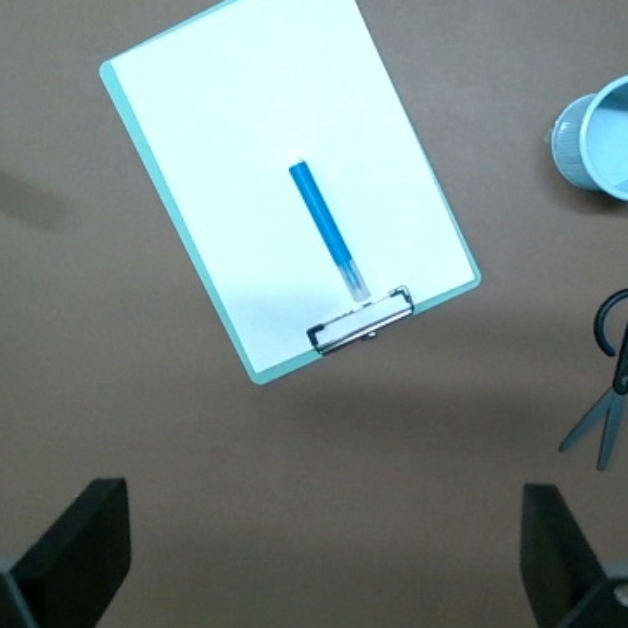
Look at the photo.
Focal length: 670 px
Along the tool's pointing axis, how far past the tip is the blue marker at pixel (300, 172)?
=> 41.2 cm
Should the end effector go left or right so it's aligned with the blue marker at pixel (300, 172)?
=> left
